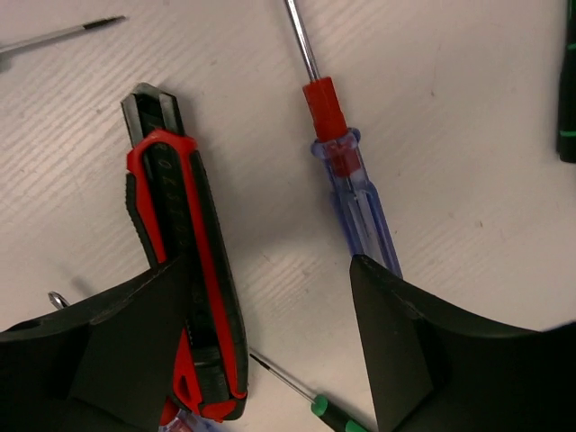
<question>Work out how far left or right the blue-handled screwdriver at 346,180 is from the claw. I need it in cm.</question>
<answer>For the blue-handled screwdriver at 346,180: 3.0 centimeters right.</answer>
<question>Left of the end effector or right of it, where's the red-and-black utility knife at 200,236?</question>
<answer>Left for the red-and-black utility knife at 200,236.</answer>
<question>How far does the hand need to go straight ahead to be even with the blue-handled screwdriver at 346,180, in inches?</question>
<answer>Estimated 0.8 inches.</answer>
